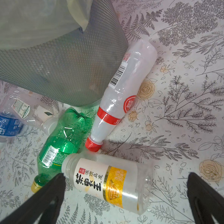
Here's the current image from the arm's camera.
- Tell me how much farther the gripper must advance to line up with the yellow-labelled bottle at pixel (104, 180). Roughly is fine. Say it as you would aloud.
- five centimetres
- Which way should I jog the tool to line it up with the yellow-labelled bottle at pixel (104, 180), left or right?
- left
